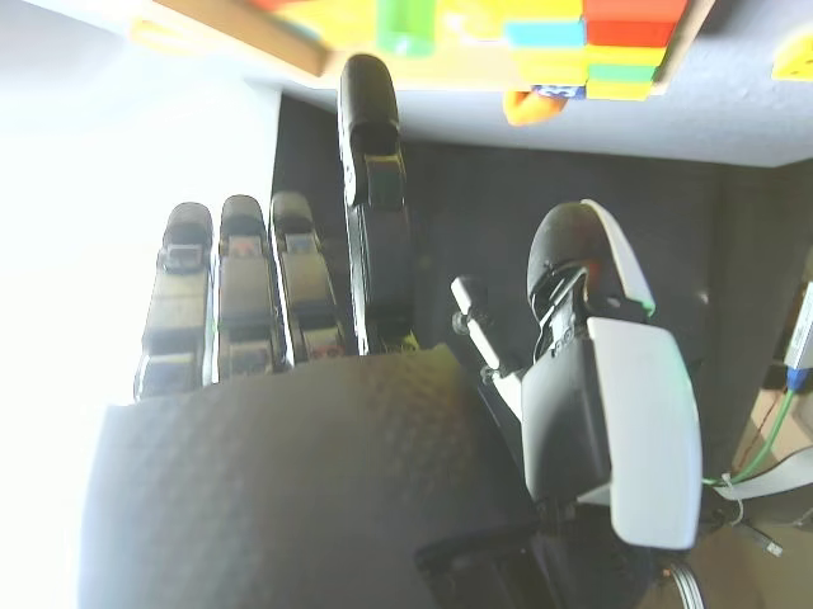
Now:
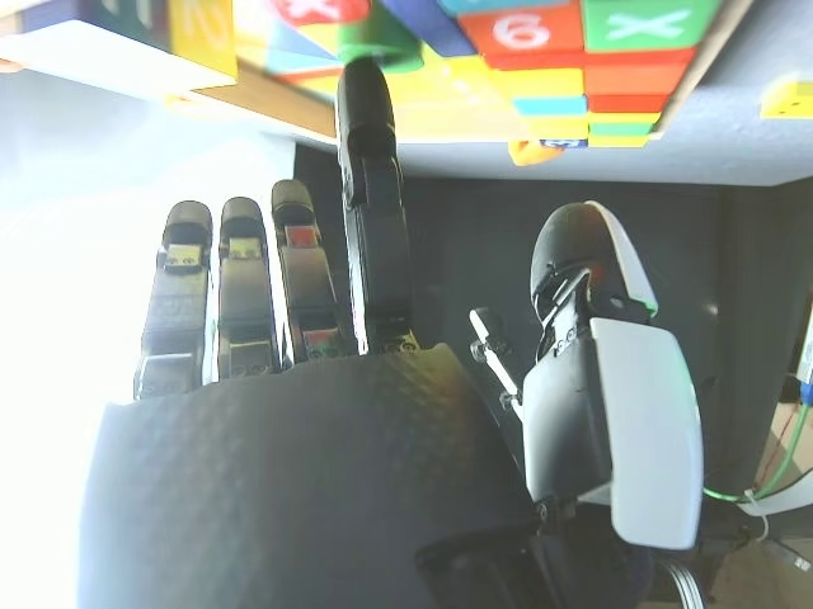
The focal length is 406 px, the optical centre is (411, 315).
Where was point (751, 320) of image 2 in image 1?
[741, 305]
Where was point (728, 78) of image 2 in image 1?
[739, 26]
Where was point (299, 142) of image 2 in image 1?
[285, 93]
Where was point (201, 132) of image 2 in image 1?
[176, 77]
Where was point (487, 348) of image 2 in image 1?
[469, 319]
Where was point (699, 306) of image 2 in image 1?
[690, 292]
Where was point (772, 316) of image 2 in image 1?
[763, 302]
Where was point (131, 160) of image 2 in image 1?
[98, 103]
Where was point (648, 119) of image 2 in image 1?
[651, 63]
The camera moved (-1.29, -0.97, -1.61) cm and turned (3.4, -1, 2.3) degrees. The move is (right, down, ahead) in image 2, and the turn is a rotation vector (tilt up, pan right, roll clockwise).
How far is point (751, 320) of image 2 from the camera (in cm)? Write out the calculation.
Same point in image 1: (741, 305)
Lens distortion: too large to triangulate
Estimated depth ≈ 73.8 cm
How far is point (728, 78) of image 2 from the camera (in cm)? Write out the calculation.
Same point in image 1: (739, 26)
Lens distortion: too large to triangulate
Estimated depth ≈ 22.2 cm
